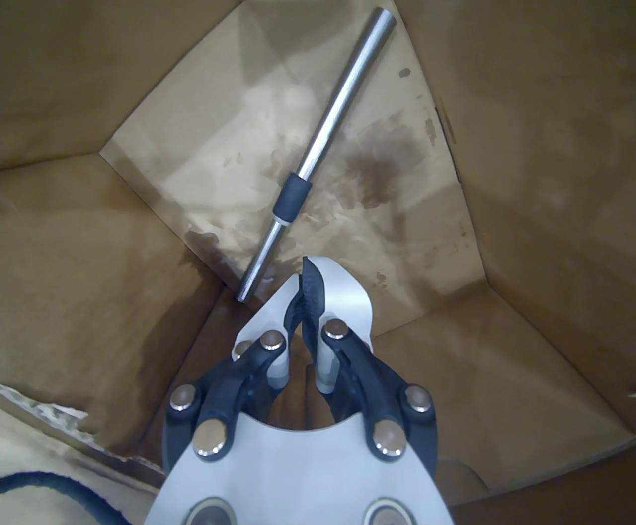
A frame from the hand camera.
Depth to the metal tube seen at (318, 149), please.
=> Approximately 16.2 centimetres.
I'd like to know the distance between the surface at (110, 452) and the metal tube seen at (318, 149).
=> I'd say 19.9 centimetres.
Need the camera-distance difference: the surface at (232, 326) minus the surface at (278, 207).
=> The surface at (232, 326) sits 3.6 centimetres further back.
